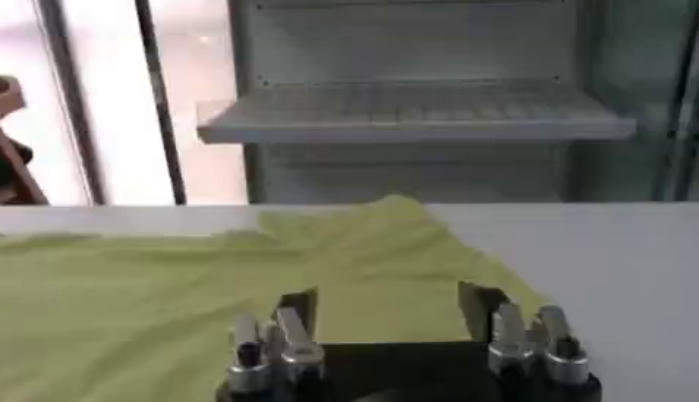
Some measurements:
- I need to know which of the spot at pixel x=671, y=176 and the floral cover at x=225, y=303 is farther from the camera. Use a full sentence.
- I don't see a floral cover.
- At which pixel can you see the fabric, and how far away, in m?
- x=128, y=317, 0.3 m
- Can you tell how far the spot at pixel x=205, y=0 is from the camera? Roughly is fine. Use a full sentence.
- The depth of the spot at pixel x=205, y=0 is 1.5 m.
